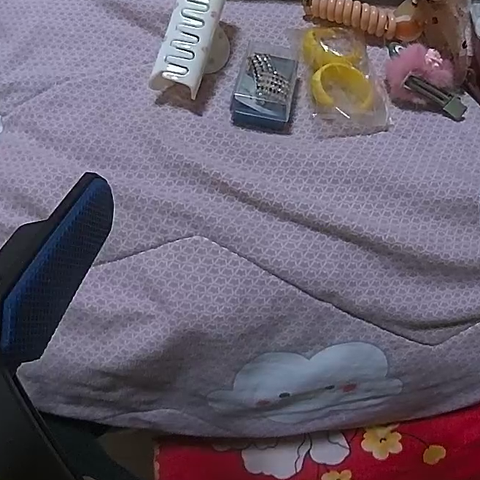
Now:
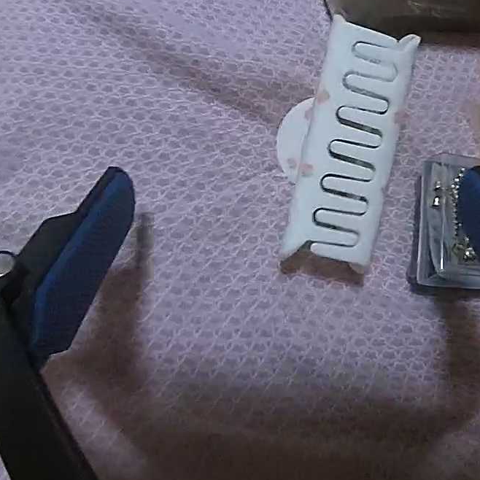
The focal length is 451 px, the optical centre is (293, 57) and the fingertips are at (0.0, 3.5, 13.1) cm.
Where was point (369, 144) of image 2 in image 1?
[197, 26]
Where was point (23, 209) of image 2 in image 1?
[28, 75]
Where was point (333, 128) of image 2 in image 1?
[179, 18]
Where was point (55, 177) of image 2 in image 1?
[48, 60]
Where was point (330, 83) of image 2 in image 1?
out of view
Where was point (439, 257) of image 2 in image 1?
[246, 102]
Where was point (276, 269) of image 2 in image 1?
[152, 101]
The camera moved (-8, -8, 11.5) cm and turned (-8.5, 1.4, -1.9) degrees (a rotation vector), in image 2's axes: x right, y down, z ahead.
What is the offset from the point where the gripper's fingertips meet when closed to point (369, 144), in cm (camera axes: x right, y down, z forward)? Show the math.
Match in image 1: (197, 26)
Lens distortion: small
Corrected for the turn = (197, 26) rotated by (8.5, -1.4, 1.9) degrees = (185, -46)
Shift in y = -46 − 144 = -190 px
Pixels from centre = -46 − 57 = -103 px
Depth = (focal length × move down − pixels from centre × move ahead) / shift = (451 × (-8) − (-103) × 11.5) / (-190) = (-3608 − (-1184.5)) / (-190) = -2423.5 / (-190) = 12.8 cm
Right of the camera = (x − centre x) × depth / focal length = (369 − 293) × 12.8 / 451 = 2.2 cm
Down from the camera = (y − centre y) × depth / focal length = (144 − 57) × 12.8 / 451 = 2.5 cm
From the fingertips = (right, down, depth) − fingertips = (2.2, 2.5, 12.8) − (0.0, 3.5, 13.1) = (2.2, -1.0, -0.3) cm
Between the fingers? maybe
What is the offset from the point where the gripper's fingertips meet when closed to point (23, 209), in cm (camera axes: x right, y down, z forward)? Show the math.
Match in image 1: (28, 75)
Lens distortion: too large to triangulate
Estimated depth ≈ 12.3 cm
Right of the camera ≈ -8.9 cm
Down from the camera ≈ 5.0 cm
From the fingertips = (right, down, depth) − fingertips = (-8.9, 5.0, 12.3) − (0.0, 3.5, 13.1) = (-8.9, 1.5, -0.8) cm
Between the fingers? no
